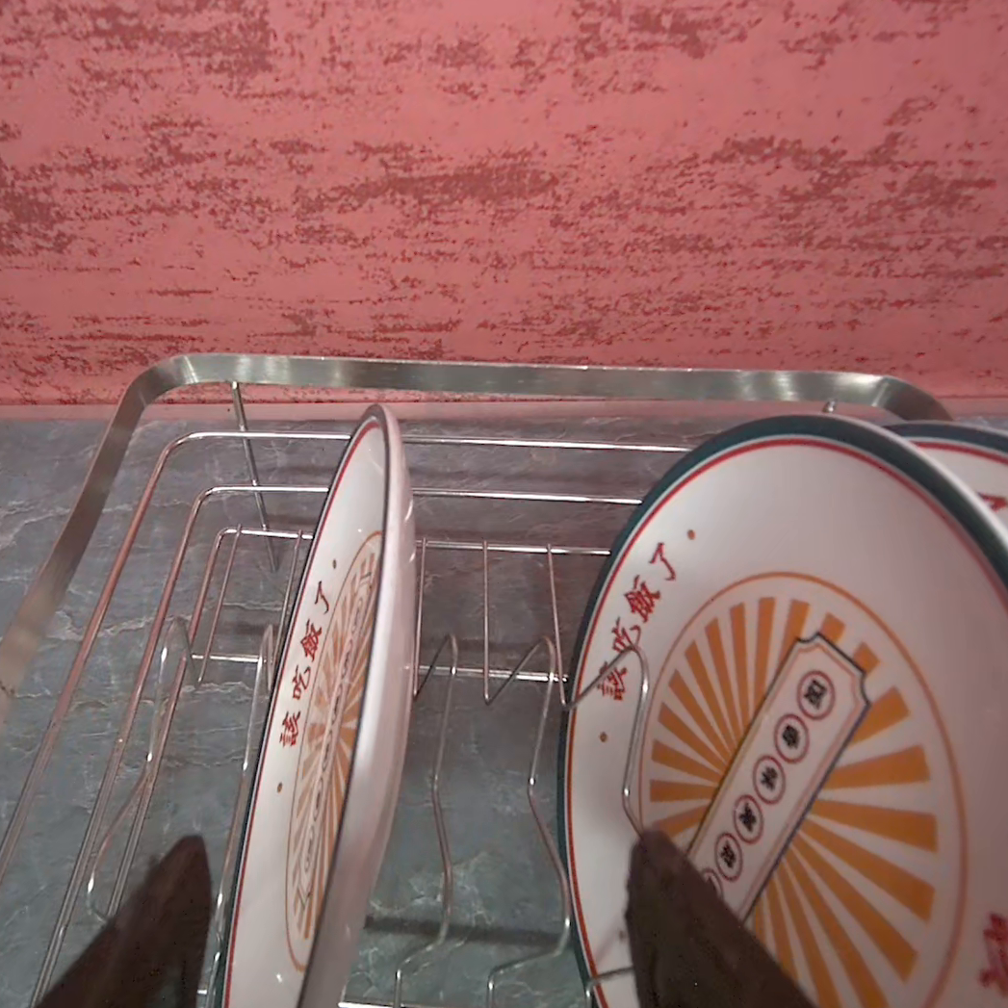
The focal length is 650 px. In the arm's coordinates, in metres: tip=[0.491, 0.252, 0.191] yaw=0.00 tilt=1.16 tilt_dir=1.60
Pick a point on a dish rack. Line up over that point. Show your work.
Dish rack: pixel (468, 1000)
Where the gripper would land: (435, 996)
Error right in the image ≈ 0.012 m
Error up in the image ≈ -0.001 m
Image right, in the arm's axes = (cos(yaw), sin(yaw)) = (cos(0.00), sin(0.00)) = (1.000, 0.000)
Image up, in the arm's axes = (-sin(yaw), cos(yaw)) = (0.000, 1.000)
Move = error right × image right + error up × image up = 0.012 × (1.000, 0.000) + (-0.001) × (0.000, 1.000) = (0.012, -0.001) m
Goal = tip + move = (0.491, 0.252) + (0.012, -0.001) = (0.503, 0.251) m
Length of the move = √(0.012² + (-0.001)²) = 0.012 m
Lined up before moving (within 0.02 m)? 0.012 < 0.02, so yes
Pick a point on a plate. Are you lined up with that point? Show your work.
Plate: pixel (866, 744)
Where the gripper would land: (435, 996)
Error right in the image ≈ 0.100 m
Error up in the image ≈ 0.031 m
Image right, in the arm's axes = (cos(yaw), sin(yaw)) = (cos(0.00), sin(0.00)) = (1.000, 0.000)
Image up, in the arm's axes = (-sin(yaw), cos(yaw)) = (0.000, 1.000)
Move = error right × image right + error up × image up = 0.100 × (1.000, 0.000) + 0.031 × (0.000, 1.000) = (0.100, 0.031) m
Goal = tip + move = (0.491, 0.252) + (0.100, 0.031) = (0.591, 0.283) m
Length of the move = √(0.100² + 0.031²) = 0.105 m
Lined up (within 0.02 m)? 0.105 ≥ 0.02, so no
